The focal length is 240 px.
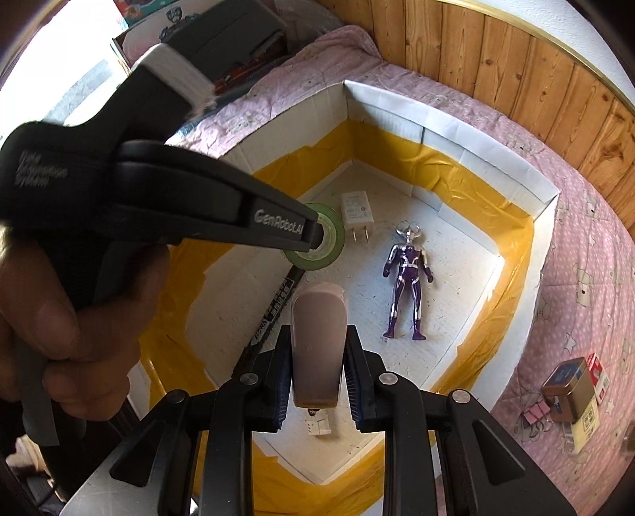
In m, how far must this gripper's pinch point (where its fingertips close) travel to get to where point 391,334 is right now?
0.10

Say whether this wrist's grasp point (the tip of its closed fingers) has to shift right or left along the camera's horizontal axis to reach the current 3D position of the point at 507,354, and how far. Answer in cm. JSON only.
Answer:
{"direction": "right", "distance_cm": 9.7}

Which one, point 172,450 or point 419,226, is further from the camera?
point 419,226

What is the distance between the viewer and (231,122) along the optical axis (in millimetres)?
401

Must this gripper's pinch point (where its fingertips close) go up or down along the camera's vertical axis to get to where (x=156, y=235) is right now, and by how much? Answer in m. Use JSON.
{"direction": "up", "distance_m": 0.045}

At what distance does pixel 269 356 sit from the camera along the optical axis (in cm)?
9.5

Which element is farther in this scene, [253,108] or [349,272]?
[253,108]

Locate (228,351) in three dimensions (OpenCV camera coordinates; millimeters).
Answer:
(-91, 84, 228)

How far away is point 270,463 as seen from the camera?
0.15m

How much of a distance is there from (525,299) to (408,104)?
0.578 feet

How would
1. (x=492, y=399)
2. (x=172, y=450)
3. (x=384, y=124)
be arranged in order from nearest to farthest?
(x=172, y=450)
(x=492, y=399)
(x=384, y=124)

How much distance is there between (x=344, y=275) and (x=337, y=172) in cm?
13.4

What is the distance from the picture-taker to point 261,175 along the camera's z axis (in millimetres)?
202

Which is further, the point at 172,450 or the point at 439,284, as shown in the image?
the point at 439,284

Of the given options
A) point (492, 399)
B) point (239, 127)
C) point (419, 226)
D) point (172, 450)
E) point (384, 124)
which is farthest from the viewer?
point (239, 127)

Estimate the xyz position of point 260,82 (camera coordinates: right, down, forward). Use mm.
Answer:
(-130, -430, 431)

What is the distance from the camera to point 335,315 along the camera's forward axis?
96mm

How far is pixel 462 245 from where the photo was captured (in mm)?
229

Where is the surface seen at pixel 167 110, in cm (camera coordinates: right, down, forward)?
(-4.1, -4.3, 4.6)

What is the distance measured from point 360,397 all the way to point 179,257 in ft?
0.60

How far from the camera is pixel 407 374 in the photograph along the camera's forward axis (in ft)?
0.63

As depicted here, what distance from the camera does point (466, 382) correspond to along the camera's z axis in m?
0.12

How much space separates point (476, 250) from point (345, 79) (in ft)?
1.47

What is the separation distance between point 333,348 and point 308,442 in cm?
15.2

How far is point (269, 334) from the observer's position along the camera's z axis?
0.22 meters

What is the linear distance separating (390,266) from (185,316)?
0.22 meters

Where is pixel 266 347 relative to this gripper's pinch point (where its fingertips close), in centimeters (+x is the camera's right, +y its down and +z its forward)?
(-5.0, 3.8, 9.4)
